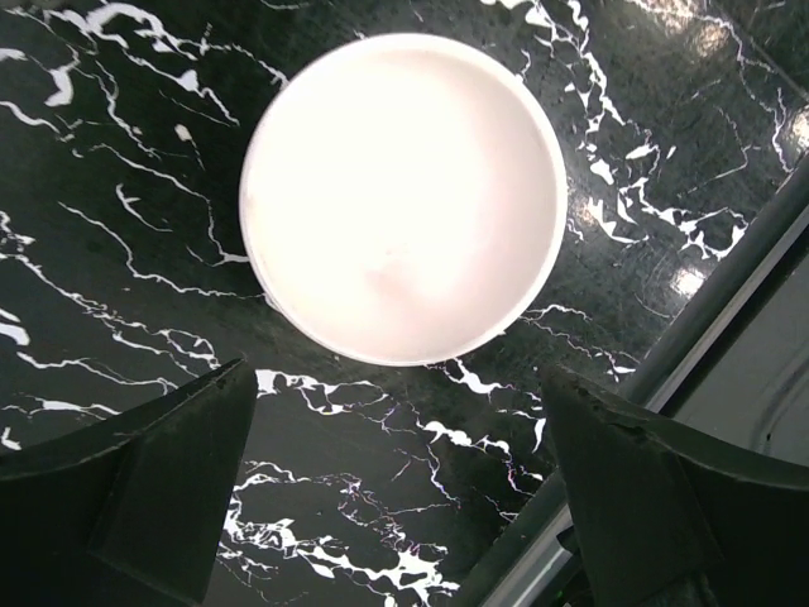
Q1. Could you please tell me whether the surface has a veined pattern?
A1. Yes, the surface has a veined pattern.

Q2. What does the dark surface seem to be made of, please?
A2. It seems to be made of marble or a marble-look material.

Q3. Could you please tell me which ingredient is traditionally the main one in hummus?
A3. Chickpeas

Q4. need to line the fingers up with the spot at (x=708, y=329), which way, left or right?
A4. right

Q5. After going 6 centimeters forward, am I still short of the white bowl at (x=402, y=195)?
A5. Yes.

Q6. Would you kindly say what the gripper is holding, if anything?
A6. The gripper doesn't appear to be holding anything.

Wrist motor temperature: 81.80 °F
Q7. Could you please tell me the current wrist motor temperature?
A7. 81.80 °F

